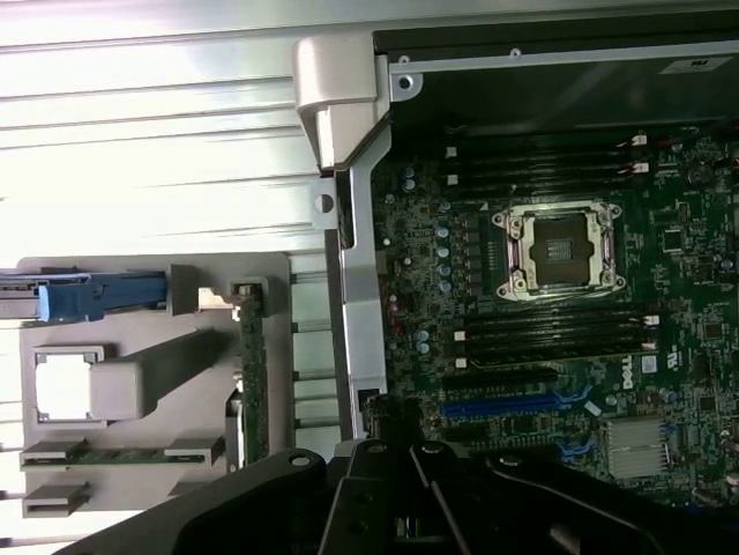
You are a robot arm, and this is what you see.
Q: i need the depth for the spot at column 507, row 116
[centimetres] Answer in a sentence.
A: Seen from the camera, the spot at column 507, row 116 lies at a depth of 31.5 centimeters.
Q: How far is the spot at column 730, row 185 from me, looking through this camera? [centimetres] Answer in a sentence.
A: The camera depth at the spot at column 730, row 185 is 35.2 centimeters.
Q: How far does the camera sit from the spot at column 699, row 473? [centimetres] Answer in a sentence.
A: The range from the camera to the spot at column 699, row 473 is 36.0 centimeters.
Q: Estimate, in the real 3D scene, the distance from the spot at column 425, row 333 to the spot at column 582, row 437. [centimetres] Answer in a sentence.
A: The direct distance between the spot at column 425, row 333 and the spot at column 582, row 437 works out to 15.2 centimeters.
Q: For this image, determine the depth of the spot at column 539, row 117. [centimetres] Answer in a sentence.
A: From where the picture was taken, the spot at column 539, row 117 is about 31.9 centimeters away.
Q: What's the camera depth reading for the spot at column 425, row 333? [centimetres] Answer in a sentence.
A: From where the picture was taken, the spot at column 425, row 333 is about 34.7 centimeters away.
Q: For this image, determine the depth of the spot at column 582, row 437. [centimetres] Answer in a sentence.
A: The camera depth at the spot at column 582, row 437 is 35.8 centimeters.
